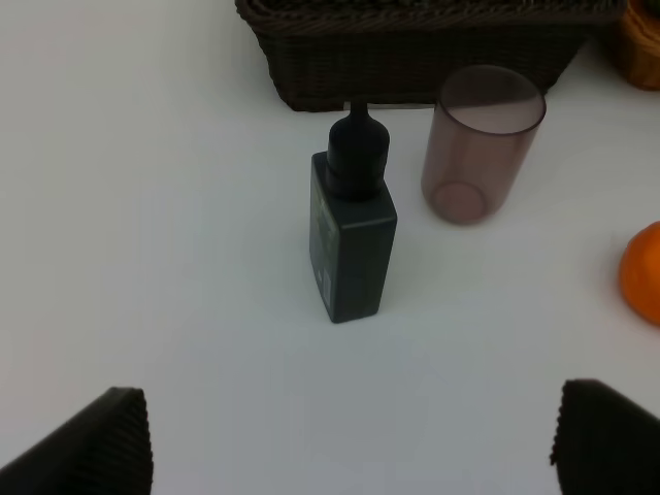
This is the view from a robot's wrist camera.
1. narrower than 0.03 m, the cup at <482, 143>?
nope
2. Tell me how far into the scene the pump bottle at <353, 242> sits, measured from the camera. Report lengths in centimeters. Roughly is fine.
around 34 cm
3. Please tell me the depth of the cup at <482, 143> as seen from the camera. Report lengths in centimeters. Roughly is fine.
around 39 cm
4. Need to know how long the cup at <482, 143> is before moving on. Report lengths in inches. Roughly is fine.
around 4 in
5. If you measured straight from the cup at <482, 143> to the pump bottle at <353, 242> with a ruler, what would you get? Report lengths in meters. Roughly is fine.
around 0.11 m
